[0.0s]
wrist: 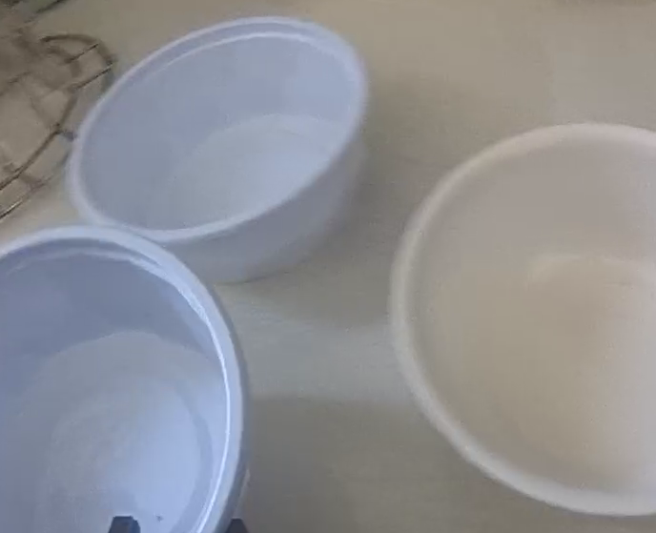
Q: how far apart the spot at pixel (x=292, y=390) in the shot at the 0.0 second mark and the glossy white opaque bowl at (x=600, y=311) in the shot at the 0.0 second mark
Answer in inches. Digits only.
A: 4.3
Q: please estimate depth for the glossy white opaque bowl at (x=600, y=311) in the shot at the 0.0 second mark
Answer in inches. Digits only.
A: 8.9
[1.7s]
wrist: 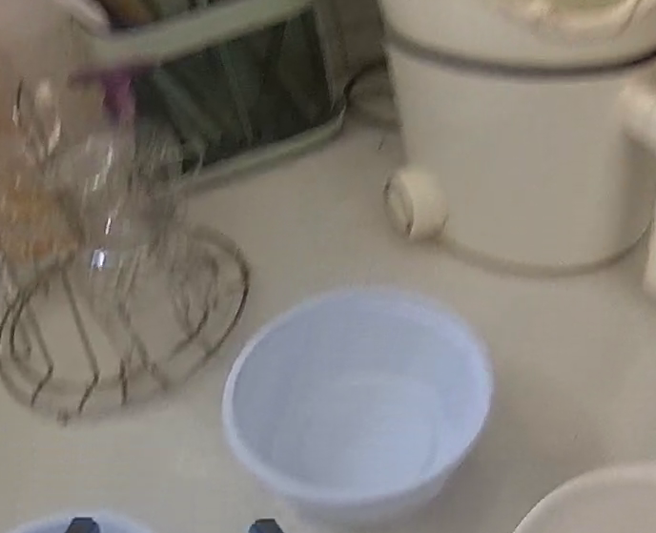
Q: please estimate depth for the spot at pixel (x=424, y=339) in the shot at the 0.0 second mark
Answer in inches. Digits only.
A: 7.5
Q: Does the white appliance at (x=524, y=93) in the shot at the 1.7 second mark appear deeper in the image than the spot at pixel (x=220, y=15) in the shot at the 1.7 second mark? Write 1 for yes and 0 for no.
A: 0
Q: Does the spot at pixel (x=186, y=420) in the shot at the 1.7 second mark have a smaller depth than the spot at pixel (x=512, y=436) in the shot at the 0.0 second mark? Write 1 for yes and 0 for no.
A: 0
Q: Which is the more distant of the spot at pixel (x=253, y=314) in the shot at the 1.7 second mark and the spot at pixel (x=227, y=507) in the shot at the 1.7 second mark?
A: spot at pixel (x=253, y=314) in the shot at the 1.7 second mark
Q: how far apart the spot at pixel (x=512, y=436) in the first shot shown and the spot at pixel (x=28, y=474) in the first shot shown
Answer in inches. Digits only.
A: 5.6
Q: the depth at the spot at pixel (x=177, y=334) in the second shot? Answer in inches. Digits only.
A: 16.1
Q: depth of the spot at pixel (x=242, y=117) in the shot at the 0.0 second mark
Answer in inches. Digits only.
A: 12.6
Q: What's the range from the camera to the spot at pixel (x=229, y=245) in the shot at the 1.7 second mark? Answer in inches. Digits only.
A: 18.6
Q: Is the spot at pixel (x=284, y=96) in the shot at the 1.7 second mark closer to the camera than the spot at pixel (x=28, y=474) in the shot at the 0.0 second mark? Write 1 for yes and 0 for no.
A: 0
